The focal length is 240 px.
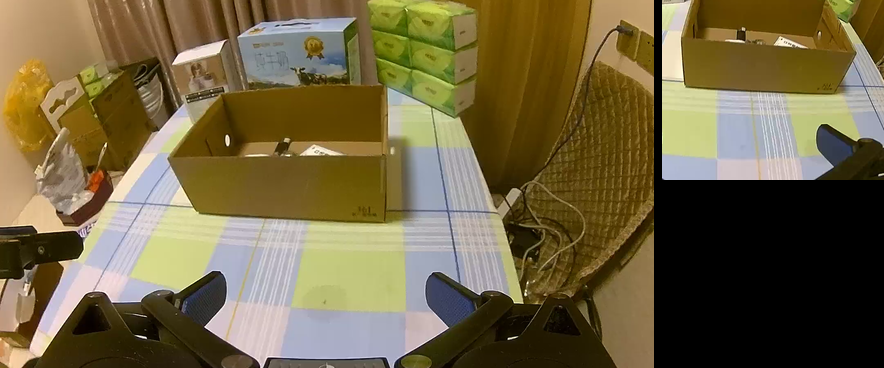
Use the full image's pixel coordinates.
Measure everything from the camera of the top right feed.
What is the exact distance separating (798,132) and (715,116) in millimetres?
164

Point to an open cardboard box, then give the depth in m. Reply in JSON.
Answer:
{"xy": [765, 70], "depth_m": 0.450}

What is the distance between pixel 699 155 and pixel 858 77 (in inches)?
17.50

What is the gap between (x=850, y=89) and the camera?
1.870 ft

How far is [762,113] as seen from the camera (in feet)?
1.538

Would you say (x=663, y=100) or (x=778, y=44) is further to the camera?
(x=778, y=44)

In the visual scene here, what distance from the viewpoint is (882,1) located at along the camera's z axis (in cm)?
94.5

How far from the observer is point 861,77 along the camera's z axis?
0.607m

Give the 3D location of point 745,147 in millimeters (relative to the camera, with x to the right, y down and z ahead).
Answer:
(-47, 102, 410)

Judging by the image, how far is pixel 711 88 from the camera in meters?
0.479

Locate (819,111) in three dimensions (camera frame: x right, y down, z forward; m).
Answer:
(0.100, 0.046, 0.504)

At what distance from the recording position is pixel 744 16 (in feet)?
1.931

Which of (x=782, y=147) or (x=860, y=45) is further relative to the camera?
(x=860, y=45)

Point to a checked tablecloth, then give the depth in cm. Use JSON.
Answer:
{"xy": [746, 120], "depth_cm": 45.0}

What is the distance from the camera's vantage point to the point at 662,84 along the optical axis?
45.6cm

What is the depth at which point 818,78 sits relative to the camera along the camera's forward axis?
0.491 m

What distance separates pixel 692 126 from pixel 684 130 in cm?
1.7

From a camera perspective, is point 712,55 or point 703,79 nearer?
point 712,55

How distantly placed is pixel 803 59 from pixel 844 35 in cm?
12.3
